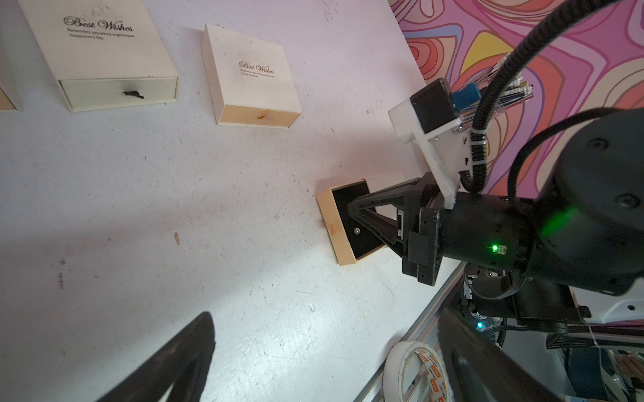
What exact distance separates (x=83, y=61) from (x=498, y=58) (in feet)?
2.441

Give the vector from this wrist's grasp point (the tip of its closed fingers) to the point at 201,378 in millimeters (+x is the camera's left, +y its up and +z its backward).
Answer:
(47, -15, 9)

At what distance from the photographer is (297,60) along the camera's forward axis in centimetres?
35.2

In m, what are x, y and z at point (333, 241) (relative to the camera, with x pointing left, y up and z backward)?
(-0.012, -0.051, -0.279)

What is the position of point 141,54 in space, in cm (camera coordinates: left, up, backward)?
(15.1, 11.1, -18.7)

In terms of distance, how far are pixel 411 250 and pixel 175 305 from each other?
194mm

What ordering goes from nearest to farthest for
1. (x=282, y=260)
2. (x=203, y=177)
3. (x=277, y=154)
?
(x=203, y=177)
(x=282, y=260)
(x=277, y=154)

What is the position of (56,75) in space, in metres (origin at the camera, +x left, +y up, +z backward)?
(0.181, 0.078, -0.153)

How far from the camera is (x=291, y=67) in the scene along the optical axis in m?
0.338

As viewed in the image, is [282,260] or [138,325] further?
[282,260]

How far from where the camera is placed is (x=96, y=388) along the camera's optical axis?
146mm

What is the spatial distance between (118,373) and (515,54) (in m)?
0.292

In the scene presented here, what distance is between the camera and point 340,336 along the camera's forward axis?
0.831 ft

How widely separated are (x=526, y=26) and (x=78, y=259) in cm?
81.4

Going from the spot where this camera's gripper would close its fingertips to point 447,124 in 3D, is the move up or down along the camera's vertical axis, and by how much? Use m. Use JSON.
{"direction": "up", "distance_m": 0.102}

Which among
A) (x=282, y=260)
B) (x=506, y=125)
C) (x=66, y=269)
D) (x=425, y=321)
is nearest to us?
(x=66, y=269)

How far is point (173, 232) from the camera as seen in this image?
19.4 centimetres

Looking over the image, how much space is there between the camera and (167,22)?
24.8 cm

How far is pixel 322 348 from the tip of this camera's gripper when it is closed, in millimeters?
173

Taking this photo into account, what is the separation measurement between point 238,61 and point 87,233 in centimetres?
19.9

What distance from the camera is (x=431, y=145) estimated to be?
0.183 metres

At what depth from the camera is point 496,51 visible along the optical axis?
0.544 m

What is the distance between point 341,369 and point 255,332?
10.6 cm

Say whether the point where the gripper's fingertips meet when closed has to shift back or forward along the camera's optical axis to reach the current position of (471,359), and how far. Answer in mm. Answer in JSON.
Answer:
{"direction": "back", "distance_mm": 23}

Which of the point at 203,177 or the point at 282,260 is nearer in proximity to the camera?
the point at 203,177

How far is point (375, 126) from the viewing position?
41.9cm
